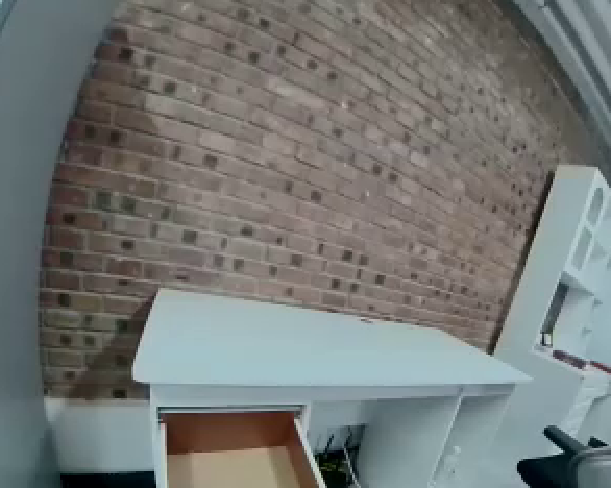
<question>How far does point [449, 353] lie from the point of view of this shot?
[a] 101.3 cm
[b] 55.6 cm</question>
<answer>a</answer>
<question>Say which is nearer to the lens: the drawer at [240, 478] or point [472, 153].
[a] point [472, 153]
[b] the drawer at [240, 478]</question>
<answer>b</answer>
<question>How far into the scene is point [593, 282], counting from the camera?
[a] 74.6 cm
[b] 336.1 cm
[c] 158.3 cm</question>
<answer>c</answer>
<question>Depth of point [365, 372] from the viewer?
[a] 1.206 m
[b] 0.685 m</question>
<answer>b</answer>
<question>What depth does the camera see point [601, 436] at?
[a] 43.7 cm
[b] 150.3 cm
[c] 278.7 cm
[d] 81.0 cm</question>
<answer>b</answer>
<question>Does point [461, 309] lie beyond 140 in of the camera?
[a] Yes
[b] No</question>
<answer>b</answer>
